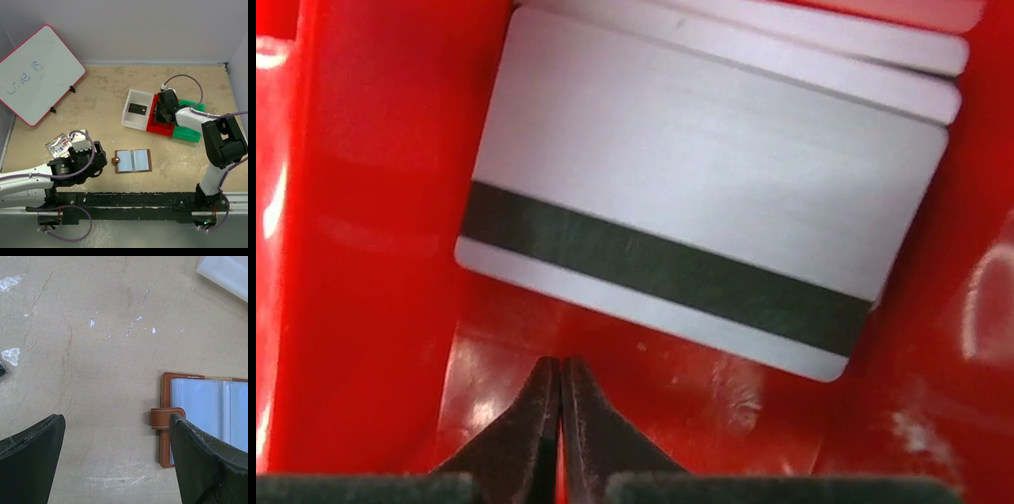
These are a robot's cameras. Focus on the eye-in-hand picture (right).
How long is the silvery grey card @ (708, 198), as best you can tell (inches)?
3.5
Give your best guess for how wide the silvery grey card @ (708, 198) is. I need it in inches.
2.2
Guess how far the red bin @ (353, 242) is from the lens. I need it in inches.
3.8
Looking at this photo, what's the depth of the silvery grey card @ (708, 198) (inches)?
5.0
